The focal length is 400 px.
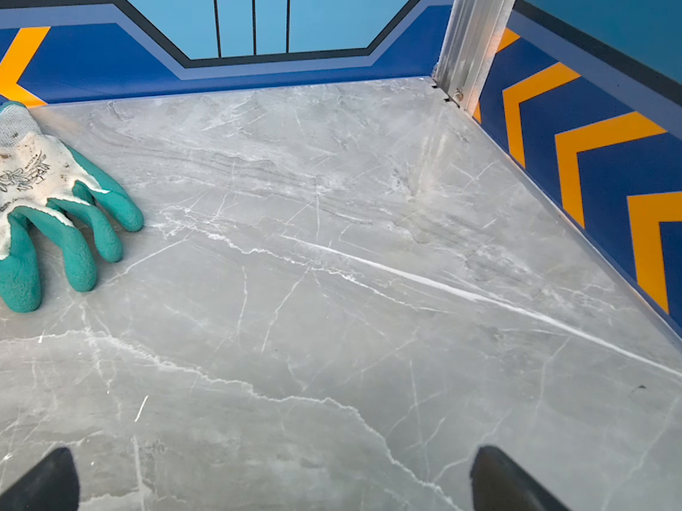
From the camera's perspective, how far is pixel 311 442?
182 millimetres

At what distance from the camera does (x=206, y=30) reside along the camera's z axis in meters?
0.378

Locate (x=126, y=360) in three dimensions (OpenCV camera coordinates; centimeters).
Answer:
(-11.0, 5.0, 19.1)

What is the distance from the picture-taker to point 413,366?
0.215 metres

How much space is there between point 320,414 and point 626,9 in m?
0.343

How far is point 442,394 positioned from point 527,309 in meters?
0.078

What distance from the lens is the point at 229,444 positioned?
175 millimetres

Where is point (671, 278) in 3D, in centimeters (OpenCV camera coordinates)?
(22.3, 1.4, 32.1)

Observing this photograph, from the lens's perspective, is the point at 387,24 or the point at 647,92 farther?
the point at 387,24

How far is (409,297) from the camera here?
9.58 inches

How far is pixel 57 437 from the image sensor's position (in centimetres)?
16.3

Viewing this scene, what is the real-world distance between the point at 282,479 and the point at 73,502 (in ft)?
0.321

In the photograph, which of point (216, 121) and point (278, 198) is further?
point (216, 121)

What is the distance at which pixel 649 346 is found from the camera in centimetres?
24.6

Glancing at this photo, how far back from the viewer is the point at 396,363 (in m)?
0.214

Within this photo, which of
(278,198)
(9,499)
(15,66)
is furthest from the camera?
(15,66)

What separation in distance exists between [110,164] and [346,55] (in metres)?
0.280

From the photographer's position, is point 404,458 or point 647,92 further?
point 647,92

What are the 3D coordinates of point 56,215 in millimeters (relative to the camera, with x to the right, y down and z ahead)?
(-165, -21, 207)

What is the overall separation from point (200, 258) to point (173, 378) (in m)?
0.075

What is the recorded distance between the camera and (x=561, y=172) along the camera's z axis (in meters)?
0.392

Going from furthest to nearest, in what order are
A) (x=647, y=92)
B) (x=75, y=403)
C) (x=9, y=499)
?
(x=647, y=92) → (x=75, y=403) → (x=9, y=499)

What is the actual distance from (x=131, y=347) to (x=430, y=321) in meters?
0.162
